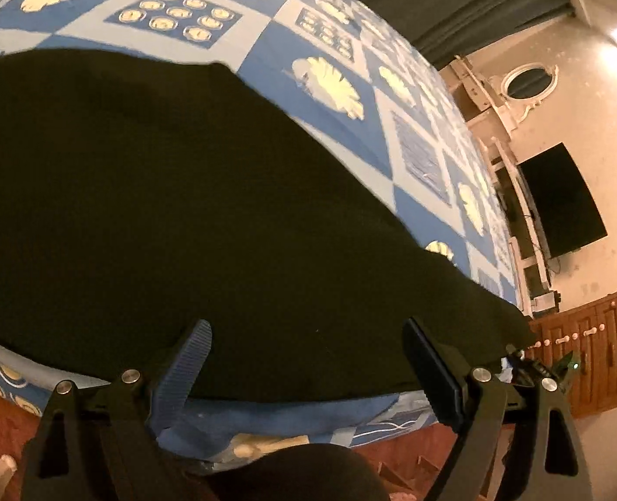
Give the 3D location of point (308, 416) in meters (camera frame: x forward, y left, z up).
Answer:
(0.159, 0.000, -0.115)

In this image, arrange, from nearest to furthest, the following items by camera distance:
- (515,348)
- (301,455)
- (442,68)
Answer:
1. (301,455)
2. (515,348)
3. (442,68)

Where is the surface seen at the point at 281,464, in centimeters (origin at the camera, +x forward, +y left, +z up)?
(17.2, 2.2, -18.1)

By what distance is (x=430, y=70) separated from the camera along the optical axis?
1113mm

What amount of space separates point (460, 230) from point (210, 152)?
0.426 meters

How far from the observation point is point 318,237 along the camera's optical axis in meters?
0.178

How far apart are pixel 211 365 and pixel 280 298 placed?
0.176 feet

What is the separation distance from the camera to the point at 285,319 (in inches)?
5.72

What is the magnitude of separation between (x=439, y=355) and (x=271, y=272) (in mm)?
100

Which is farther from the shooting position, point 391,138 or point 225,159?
point 391,138

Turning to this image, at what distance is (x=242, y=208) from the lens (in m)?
0.155

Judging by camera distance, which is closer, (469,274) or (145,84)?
(145,84)

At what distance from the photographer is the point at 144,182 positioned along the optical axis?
0.404 ft

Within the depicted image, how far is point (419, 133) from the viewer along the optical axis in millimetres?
462

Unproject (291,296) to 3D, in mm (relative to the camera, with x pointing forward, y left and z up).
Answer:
(152, 10, -27)

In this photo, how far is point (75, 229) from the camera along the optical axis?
95mm

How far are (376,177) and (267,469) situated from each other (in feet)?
1.050

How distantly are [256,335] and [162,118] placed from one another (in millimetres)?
145

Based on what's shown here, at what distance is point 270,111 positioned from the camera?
190 millimetres

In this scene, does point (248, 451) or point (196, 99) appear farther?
point (248, 451)

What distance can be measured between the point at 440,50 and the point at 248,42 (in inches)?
121.21

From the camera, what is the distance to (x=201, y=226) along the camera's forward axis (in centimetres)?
13.6

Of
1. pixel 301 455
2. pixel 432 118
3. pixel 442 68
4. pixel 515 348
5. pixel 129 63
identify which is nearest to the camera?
pixel 129 63
